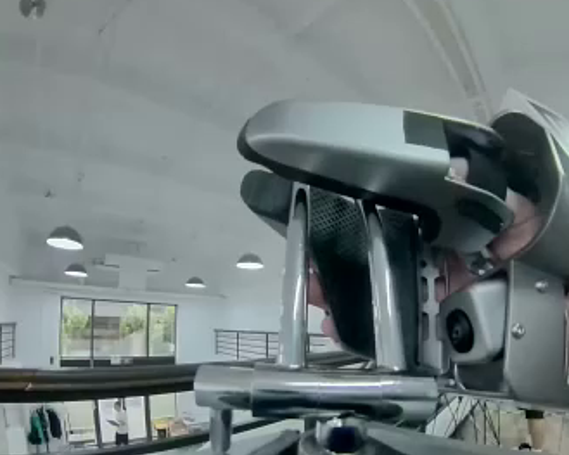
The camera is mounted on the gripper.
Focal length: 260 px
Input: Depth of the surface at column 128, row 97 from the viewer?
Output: 298.0 cm
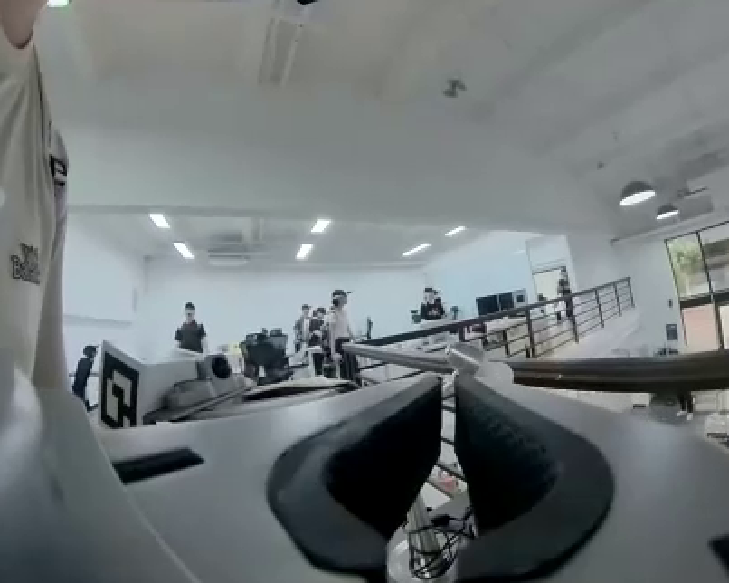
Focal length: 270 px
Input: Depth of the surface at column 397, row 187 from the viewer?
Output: 278.9 cm
